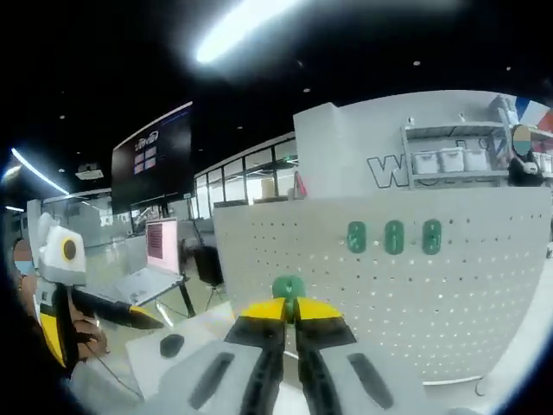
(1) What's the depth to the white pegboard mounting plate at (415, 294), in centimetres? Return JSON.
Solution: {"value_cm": 18.8}
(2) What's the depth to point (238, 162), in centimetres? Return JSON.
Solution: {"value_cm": 496.3}
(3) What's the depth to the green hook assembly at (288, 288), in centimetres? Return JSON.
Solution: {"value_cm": 12.6}
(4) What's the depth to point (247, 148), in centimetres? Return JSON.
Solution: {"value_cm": 452.8}
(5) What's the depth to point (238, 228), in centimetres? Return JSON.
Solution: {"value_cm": 39.2}
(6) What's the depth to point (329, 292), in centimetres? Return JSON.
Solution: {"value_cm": 27.2}
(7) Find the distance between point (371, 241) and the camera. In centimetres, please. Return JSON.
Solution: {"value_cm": 22.5}
